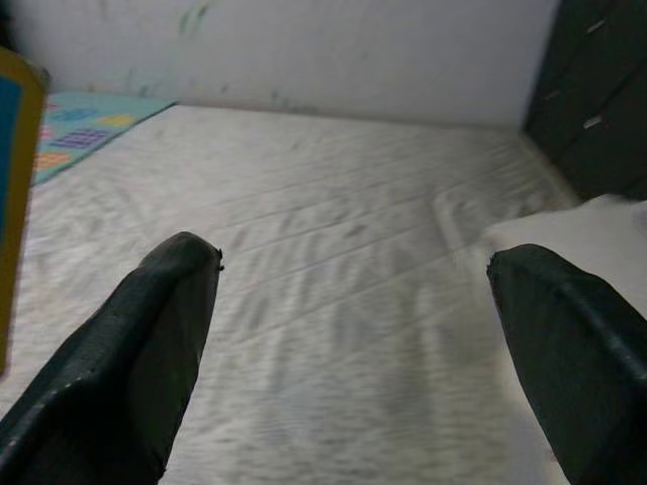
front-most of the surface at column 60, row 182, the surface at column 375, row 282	surface at column 375, row 282
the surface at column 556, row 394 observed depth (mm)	76
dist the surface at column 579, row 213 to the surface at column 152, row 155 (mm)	995
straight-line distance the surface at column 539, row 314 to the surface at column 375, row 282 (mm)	616
